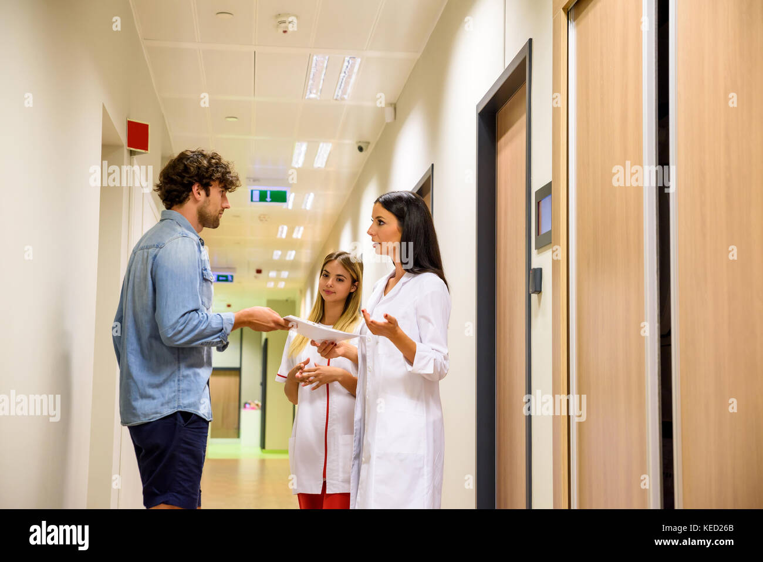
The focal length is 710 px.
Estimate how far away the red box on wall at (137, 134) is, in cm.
445.3
